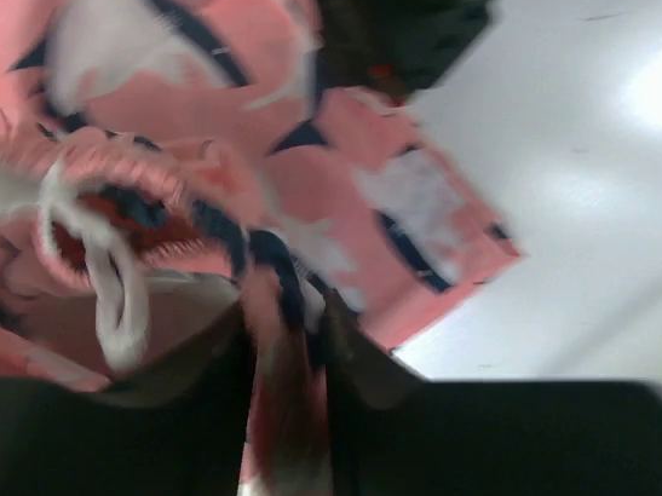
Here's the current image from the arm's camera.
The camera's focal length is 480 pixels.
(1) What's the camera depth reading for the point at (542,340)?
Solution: Estimated at 315mm.
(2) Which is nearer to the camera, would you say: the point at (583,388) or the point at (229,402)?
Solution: The point at (583,388), it seems.
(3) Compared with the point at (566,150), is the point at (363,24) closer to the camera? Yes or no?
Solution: yes
